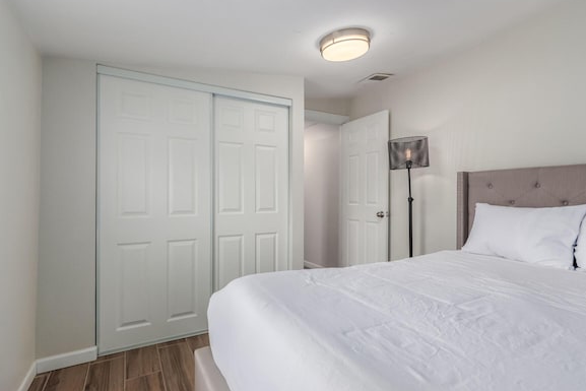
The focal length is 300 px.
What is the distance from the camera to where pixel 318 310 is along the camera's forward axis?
1.05m

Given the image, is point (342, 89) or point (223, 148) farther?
point (342, 89)

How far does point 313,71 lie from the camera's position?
9.13 feet

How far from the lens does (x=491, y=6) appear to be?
1852 mm

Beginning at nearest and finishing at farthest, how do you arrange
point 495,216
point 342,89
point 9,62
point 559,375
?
point 559,375, point 9,62, point 495,216, point 342,89

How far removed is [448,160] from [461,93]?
1.85 feet

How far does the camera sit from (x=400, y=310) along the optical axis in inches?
41.0

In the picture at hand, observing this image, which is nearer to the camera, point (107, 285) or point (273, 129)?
point (107, 285)

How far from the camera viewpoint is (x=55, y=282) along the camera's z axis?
6.89 ft

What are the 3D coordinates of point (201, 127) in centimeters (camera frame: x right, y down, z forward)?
(-77, -57, 259)

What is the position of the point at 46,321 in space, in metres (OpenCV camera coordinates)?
(-1.67, 0.85, 2.07)

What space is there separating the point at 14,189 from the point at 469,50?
325 cm

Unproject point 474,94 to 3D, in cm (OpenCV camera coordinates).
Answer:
(148, -82, 244)

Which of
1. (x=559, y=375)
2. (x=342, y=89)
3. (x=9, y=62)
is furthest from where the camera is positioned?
(x=342, y=89)

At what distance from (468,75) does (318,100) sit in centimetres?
169

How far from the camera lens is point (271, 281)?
138 centimetres

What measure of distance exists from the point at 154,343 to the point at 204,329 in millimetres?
390

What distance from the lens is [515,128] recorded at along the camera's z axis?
7.11 feet

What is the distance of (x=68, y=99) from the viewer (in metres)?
2.16

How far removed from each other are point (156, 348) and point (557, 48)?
3514 millimetres

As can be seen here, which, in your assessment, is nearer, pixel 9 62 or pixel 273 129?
pixel 9 62

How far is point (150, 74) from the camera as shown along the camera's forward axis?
241 centimetres

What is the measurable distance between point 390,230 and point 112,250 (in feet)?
8.26
